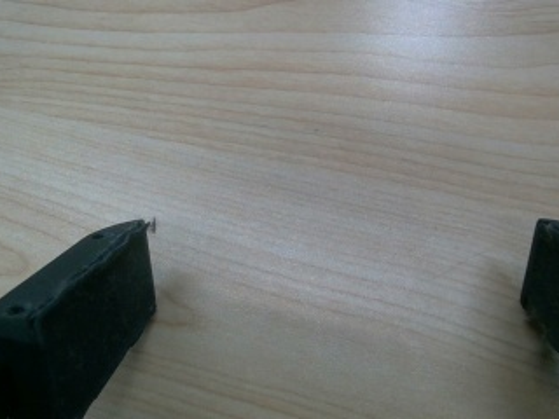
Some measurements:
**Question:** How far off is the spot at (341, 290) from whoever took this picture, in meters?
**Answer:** 0.112

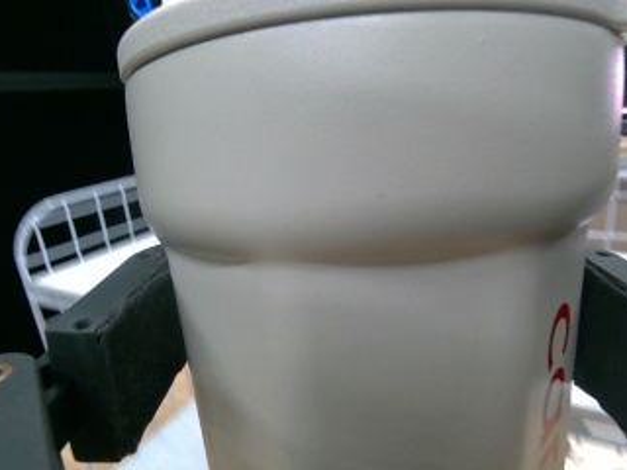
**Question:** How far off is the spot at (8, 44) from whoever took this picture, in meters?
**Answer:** 0.968

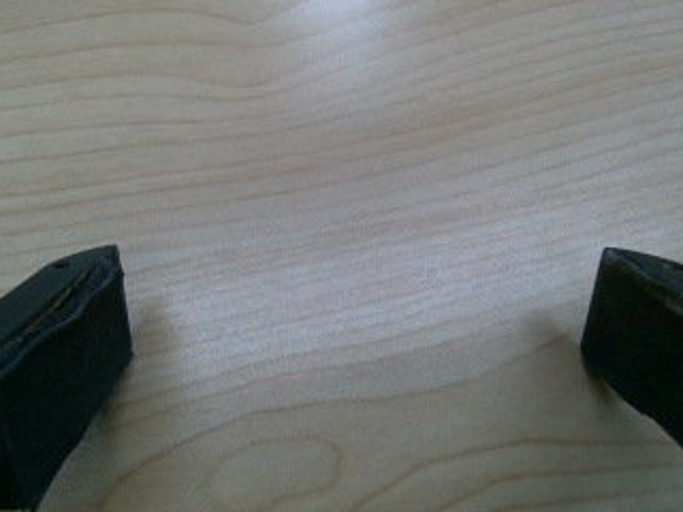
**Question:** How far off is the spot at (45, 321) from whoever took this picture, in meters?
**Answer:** 0.067

